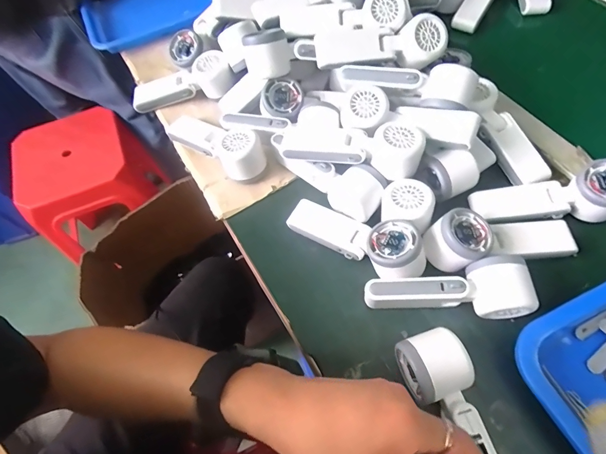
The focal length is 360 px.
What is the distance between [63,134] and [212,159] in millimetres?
797

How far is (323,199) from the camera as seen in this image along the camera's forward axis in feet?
1.508

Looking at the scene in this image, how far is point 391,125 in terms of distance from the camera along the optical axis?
16.59 inches

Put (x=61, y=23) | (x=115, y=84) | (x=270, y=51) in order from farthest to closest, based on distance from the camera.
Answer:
(x=115, y=84)
(x=61, y=23)
(x=270, y=51)

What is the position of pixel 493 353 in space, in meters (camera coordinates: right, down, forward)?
(0.198, 0.131, 0.370)

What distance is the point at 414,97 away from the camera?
0.476m

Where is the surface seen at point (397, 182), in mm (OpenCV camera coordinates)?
(112, -53, 422)

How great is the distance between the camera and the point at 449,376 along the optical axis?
1.071 ft

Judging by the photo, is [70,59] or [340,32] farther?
[70,59]

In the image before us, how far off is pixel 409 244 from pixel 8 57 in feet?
3.467

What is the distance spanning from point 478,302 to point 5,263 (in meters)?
1.873

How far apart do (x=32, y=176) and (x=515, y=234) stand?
1.211m

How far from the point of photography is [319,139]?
0.444m

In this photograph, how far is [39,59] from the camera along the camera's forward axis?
838 mm

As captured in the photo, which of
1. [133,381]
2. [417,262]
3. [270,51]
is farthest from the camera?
[270,51]

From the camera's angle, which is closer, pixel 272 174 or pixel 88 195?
pixel 272 174

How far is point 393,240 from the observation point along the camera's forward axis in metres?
0.383

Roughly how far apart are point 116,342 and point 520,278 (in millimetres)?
383

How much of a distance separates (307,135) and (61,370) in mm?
351

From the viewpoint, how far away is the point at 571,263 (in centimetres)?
41.9

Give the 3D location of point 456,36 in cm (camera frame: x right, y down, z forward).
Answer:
(27.0, -33.6, 62.8)

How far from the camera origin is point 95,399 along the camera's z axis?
298 mm

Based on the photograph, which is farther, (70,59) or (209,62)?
(70,59)
